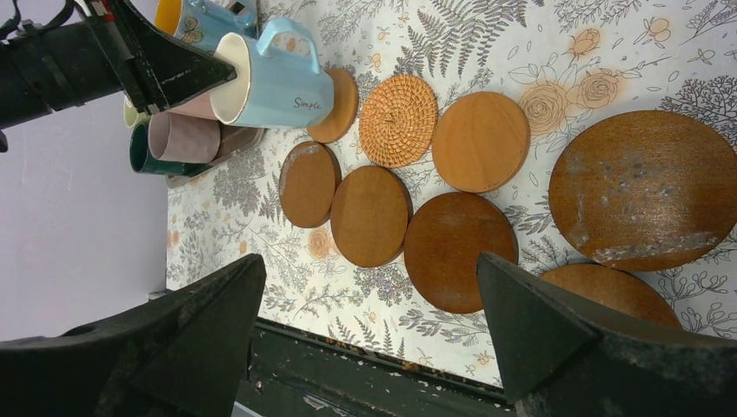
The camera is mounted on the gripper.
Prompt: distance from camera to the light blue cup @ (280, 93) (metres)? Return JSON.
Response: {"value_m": 0.366}

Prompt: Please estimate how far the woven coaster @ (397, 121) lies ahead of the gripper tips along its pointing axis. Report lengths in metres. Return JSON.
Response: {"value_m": 0.242}

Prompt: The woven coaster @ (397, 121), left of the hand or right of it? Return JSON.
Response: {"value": "right"}

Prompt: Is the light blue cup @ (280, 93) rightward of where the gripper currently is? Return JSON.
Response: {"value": false}

